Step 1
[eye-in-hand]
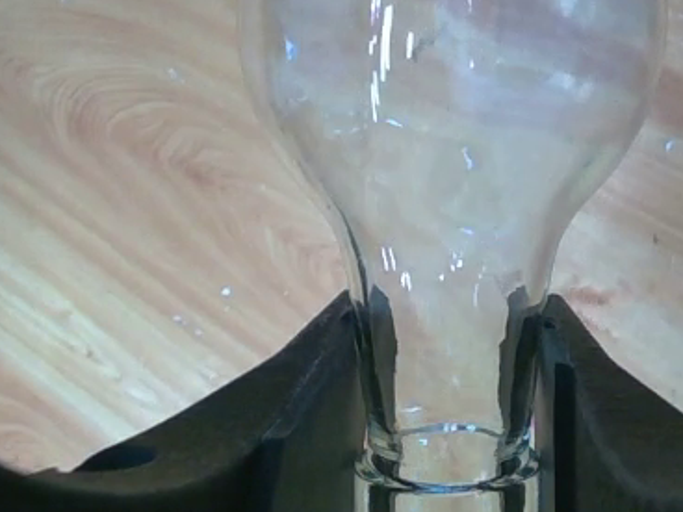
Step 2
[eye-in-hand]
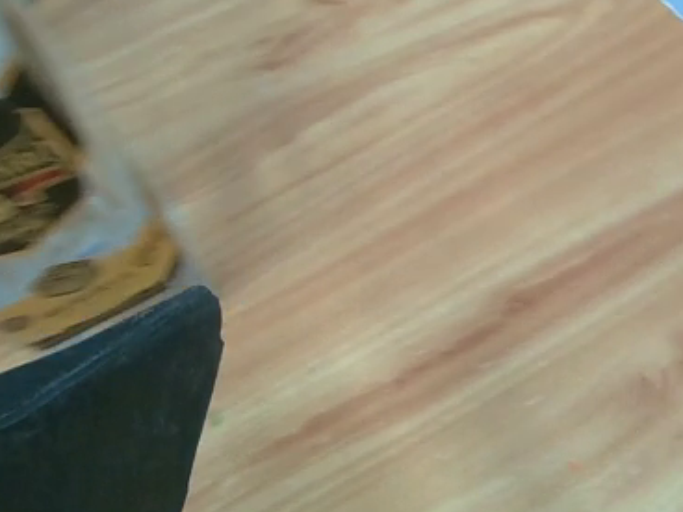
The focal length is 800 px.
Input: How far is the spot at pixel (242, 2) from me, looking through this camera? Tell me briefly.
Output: It's roughly 39.7 centimeters from the lens.
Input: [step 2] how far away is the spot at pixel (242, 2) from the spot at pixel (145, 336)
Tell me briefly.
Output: I get 30.4 centimeters.
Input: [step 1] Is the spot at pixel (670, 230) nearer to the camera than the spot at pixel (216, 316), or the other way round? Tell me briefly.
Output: The spot at pixel (670, 230), I think.
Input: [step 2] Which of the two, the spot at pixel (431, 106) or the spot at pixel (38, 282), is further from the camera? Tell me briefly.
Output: The spot at pixel (431, 106) sits farther back.
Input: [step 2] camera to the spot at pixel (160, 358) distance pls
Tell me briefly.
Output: Around 13.0 centimeters.
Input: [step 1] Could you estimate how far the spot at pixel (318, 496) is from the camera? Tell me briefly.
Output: The spot at pixel (318, 496) sits about 10.3 centimeters away.
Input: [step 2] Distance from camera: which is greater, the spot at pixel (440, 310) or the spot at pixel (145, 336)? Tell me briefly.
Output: The spot at pixel (440, 310) is the farther one.
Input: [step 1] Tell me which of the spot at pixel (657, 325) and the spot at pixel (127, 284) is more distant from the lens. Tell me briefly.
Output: That would be the spot at pixel (127, 284).
